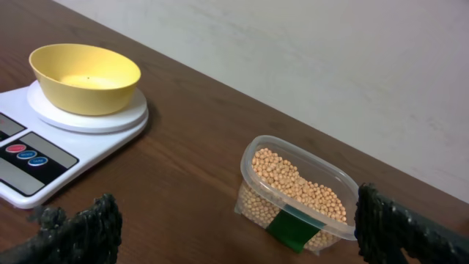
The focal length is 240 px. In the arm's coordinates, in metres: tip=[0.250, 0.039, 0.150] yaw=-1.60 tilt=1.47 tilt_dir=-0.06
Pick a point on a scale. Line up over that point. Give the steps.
Scale: pixel (44, 158)
Going straight down, the gripper lands: below the picture
Gap right in the picture ~ -0.159 m
Gap up in the picture ~ 0.127 m
Picture right, in the arm's axes = (cos(yaw), sin(yaw)) = (cos(-1.60), sin(-1.60)) = (-0.029, -1.000)
Picture up, in the arm's axes = (-sin(yaw), cos(yaw)) = (1.000, -0.029)
Move = gap right * picture right + gap up * picture up = -0.159 * (-0.029, -1.000) + 0.127 * (1.000, -0.029) = (0.132, 0.155) m
New position = tip + move = (0.250, 0.039) + (0.132, 0.155) = (0.382, 0.194) m
Length of the move = sqrt(0.132**2 + 0.155**2) = 0.204 m
Already lined up (within 0.02 m)? 0.204 >= 0.02, so no
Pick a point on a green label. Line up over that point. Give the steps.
Green label: pixel (291, 229)
Going straight down, the gripper lands: below the picture
Gap right in the picture ~ 0.114 m
Gap up in the picture ~ 0.109 m
Picture right, in the arm's axes = (cos(yaw), sin(yaw)) = (cos(-1.60), sin(-1.60)) = (-0.029, -1.000)
Picture up, in the arm's axes = (-sin(yaw), cos(yaw)) = (1.000, -0.029)
Move = gap right * picture right + gap up * picture up = 0.114 * (-0.029, -1.000) + 0.109 * (1.000, -0.029) = (0.106, -0.117) m
New position = tip + move = (0.250, 0.039) + (0.106, -0.117) = (0.356, -0.078) m
Length of the move = sqrt(0.106**2 + (-0.117)**2) = 0.158 m
Already lined up (within 0.02 m)? 0.158 >= 0.02, so no
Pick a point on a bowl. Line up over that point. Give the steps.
Bowl: pixel (85, 77)
Going straight down, the gripper lands: below the picture
Gap right in the picture ~ -0.191 m
Gap up in the picture ~ 0.263 m
Picture right, in the arm's axes = (cos(yaw), sin(yaw)) = (cos(-1.60), sin(-1.60)) = (-0.029, -1.000)
Picture up, in the arm's axes = (-sin(yaw), cos(yaw)) = (1.000, -0.029)
Move = gap right * picture right + gap up * picture up = -0.191 * (-0.029, -1.000) + 0.263 * (1.000, -0.029) = (0.269, 0.183) m
New position = tip + move = (0.250, 0.039) + (0.269, 0.183) = (0.519, 0.222) m
Length of the move = sqrt(0.269**2 + 0.183**2) = 0.325 m
Already lined up (within 0.02 m)? 0.325 >= 0.02, so no
